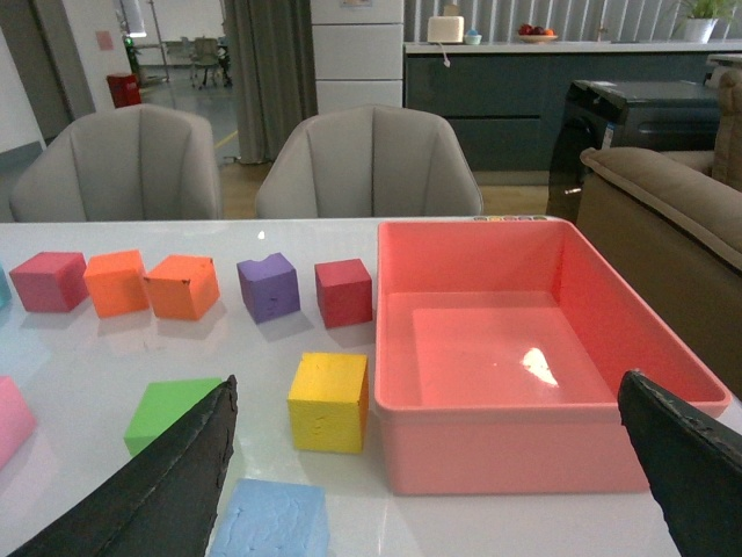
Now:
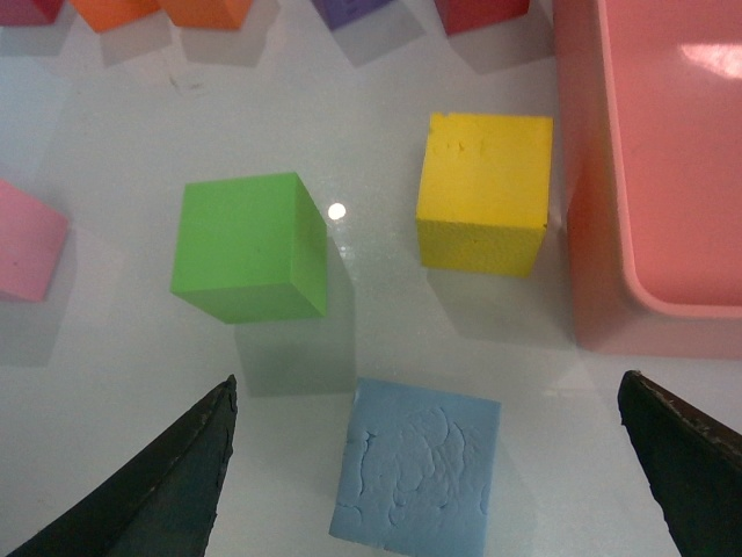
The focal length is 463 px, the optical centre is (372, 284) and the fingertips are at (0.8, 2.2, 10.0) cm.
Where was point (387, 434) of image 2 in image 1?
[251, 509]
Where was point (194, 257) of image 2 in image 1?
[145, 418]
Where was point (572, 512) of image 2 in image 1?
out of view
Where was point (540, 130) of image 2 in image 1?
[360, 360]
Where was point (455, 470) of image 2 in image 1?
[290, 526]
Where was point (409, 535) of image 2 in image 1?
out of view
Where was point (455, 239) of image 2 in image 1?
[311, 417]
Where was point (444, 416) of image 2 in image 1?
[288, 496]
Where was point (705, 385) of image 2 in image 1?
[467, 519]
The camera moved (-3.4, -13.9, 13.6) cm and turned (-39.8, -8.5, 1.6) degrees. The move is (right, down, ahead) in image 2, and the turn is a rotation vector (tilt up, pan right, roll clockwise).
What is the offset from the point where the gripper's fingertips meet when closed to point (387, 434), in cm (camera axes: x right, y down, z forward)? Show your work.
Same point in image 1: (251, 509)
Lens distortion: small
With the camera's turn undone = (251, 509) rotated by (39.8, 8.5, -1.6) degrees = (332, 170)
Shift in y = 170 - 434 = -264 px
Pixels from centre = 170 - 284 = -114 px
Depth = (focal length * move down - pixels from centre * move ahead) / shift = (463 * (-13.9) - (-114) * 13.6) / (-264) = (-6435.7 - (-1550.4)) / (-264) = -4885.3 / (-264) = 18.5 cm
Right of the camera = (x - centre x) * depth / focal length = (387 - 372) * 18.5 / 463 = 0.6 cm
Down from the camera = (y - centre y) * depth / focal length = (434 - 284) * 18.5 / 463 = 6.0 cm
From the fingertips = (right, down, depth) - fingertips = (0.6, 6.0, 18.5) - (0.8, 2.2, 10.0) = (-0.2, 3.8, 8.5) cm
Would the fingertips close on that exact spot? no
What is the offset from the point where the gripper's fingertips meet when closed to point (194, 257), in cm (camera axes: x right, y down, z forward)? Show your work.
Same point in image 1: (145, 418)
Lens distortion: small
With the camera's turn undone = (145, 418) rotated by (39.8, 8.5, -1.6) degrees = (218, 88)
Shift in y = 88 - 257 = -169 px
Pixels from centre = 88 - 284 = -196 px
Depth = (focal length * move down - pixels from centre * move ahead) / shift = (463 * (-13.9) - (-196) * 13.6) / (-169) = (-6435.7 - (-2665.6)) / (-169) = -3770.1 / (-169) = 22.3 cm
Right of the camera = (x - centre x) * depth / focal length = (194 - 372) * 22.3 / 463 = -8.6 cm
Down from the camera = (y - centre y) * depth / focal length = (257 - 284) * 22.3 / 463 = -1.3 cm
From the fingertips = (right, down, depth) - fingertips = (-8.6, -1.3, 22.3) - (0.8, 2.2, 10.0) = (-9.4, -3.5, 12.3) cm
Would the fingertips close on that exact spot? no
